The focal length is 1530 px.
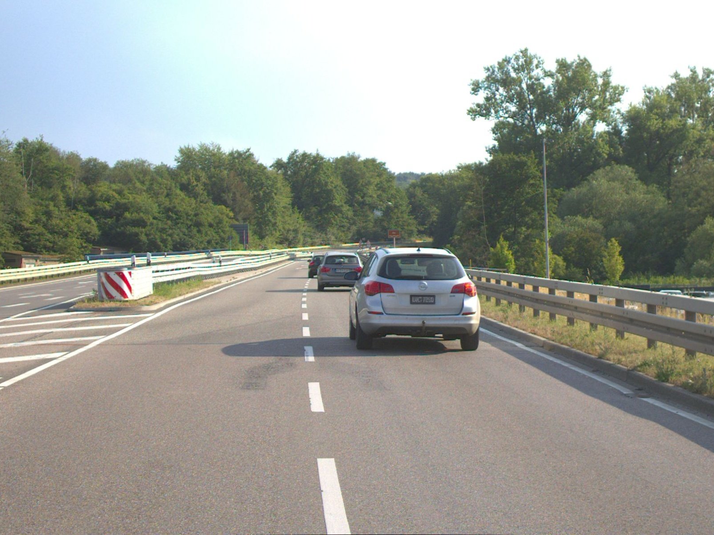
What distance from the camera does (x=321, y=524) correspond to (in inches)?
329

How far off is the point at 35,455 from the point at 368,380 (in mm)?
6908

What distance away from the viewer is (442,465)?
10.7 m

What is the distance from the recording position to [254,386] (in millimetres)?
16679

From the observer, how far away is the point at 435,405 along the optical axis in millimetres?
14726

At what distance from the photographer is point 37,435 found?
1233 centimetres

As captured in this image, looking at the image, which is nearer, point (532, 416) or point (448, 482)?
point (448, 482)

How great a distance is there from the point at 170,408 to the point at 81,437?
2281 millimetres

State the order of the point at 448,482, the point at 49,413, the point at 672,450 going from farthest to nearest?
the point at 49,413 > the point at 672,450 > the point at 448,482

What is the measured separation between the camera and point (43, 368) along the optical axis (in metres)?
18.9

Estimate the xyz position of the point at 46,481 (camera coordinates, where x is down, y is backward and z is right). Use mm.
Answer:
(1374, -9888, -2005)

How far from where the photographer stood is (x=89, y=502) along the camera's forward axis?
9.09 metres

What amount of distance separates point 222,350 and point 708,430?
10416 millimetres

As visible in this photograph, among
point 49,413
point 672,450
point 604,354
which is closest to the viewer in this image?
point 672,450

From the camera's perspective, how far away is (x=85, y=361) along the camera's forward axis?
19.8 metres

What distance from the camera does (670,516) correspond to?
28.9ft

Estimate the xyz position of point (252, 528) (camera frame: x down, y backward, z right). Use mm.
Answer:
(1407, -8305, -567)

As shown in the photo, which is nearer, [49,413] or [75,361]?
[49,413]

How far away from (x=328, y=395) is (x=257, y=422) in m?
2.48

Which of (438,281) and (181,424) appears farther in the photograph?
(438,281)

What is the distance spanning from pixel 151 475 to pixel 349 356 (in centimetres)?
1089

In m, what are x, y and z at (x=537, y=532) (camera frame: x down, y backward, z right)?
(1.42, -8.26, 0.97)

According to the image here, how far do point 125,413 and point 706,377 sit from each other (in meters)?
6.16
